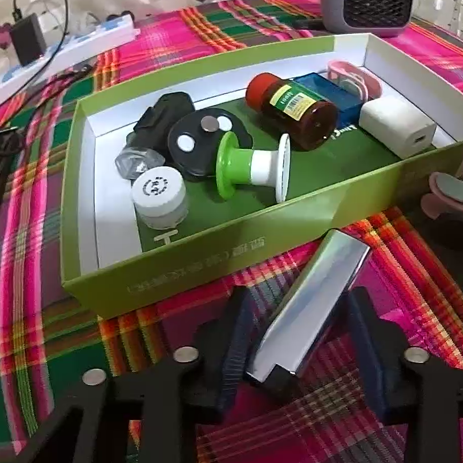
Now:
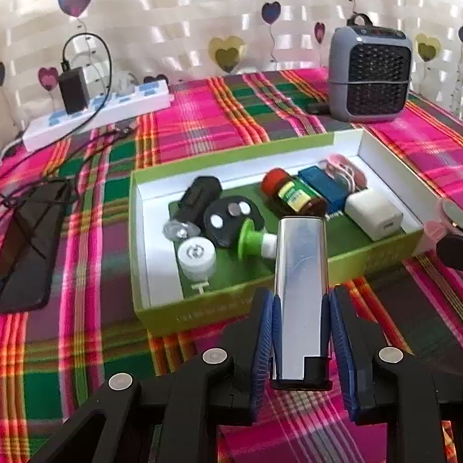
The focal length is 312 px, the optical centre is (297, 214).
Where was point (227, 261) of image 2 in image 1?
[203, 198]
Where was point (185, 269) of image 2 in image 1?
[142, 213]
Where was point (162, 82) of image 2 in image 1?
[126, 17]
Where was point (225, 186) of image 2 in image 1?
[199, 106]
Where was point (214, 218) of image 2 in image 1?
[181, 140]
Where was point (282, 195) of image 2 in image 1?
[275, 102]
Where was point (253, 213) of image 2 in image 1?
[235, 128]
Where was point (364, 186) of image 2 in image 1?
[380, 94]
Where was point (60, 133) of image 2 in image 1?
[14, 88]
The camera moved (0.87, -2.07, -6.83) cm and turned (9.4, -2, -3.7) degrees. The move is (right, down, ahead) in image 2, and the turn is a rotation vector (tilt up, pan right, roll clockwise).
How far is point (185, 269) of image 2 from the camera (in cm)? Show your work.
Same point in image 1: (142, 213)
Lens distortion: too large to triangulate
Depth by eye ≈ 20.3 cm
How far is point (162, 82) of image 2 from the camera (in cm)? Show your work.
Same point in image 1: (126, 17)
Lens distortion: too large to triangulate
Depth by eye ≈ 44.7 cm
